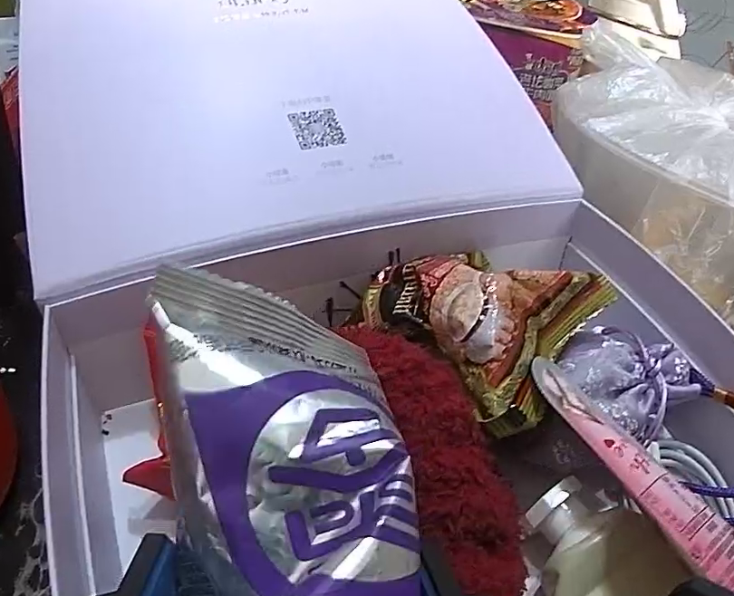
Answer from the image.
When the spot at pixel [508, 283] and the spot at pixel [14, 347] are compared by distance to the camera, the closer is the spot at pixel [508, 283].
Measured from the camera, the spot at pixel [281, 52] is 22.3 cm away.
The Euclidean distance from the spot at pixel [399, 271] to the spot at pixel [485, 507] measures 8.9 cm.
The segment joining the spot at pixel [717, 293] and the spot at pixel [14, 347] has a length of 33.0 cm.
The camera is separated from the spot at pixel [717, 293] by 22.8 cm.
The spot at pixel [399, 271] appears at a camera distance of 18.8 cm.
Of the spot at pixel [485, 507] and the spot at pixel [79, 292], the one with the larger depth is the spot at pixel [79, 292].
